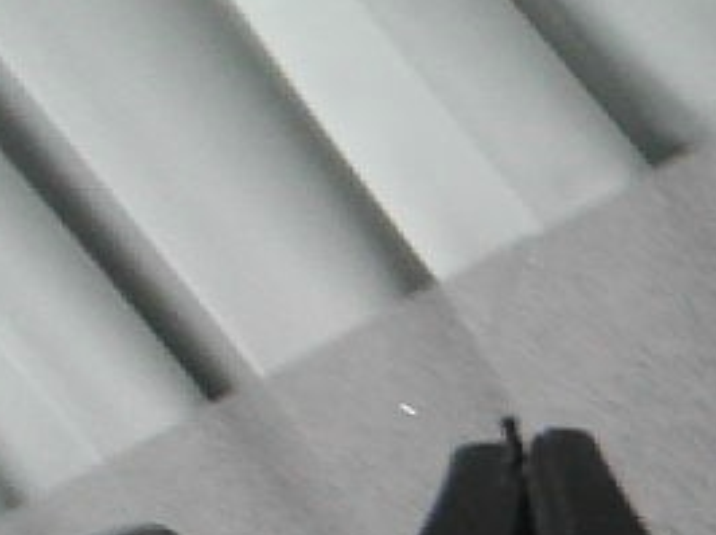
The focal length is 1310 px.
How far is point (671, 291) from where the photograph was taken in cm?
48.9

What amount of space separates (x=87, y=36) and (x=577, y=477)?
615mm

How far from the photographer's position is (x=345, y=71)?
654mm

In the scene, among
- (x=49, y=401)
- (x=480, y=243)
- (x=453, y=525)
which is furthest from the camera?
(x=49, y=401)

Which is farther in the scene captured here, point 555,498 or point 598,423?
point 598,423

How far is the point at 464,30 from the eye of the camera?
628 millimetres

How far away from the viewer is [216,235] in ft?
2.325

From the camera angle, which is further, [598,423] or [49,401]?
[49,401]

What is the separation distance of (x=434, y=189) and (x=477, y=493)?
0.574 metres

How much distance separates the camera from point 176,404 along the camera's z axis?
2.501ft

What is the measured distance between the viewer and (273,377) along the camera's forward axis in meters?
0.722

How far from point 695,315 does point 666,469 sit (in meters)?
0.092

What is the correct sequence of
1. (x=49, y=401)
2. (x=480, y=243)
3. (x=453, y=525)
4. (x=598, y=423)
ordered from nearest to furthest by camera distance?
(x=453, y=525), (x=598, y=423), (x=480, y=243), (x=49, y=401)

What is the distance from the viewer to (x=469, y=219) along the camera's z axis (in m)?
0.672

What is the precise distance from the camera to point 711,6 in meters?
0.633

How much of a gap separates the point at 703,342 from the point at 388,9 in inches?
10.32

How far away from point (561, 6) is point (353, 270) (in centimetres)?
17.8

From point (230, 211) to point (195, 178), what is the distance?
2.4 centimetres

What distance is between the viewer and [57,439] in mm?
802

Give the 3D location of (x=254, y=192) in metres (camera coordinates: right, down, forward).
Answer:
(-0.053, -0.040, 0.699)

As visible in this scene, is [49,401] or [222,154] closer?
[222,154]

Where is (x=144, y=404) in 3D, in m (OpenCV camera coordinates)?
(-0.117, 0.075, 0.761)

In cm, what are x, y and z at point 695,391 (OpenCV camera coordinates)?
(10.6, 4.0, 41.1)
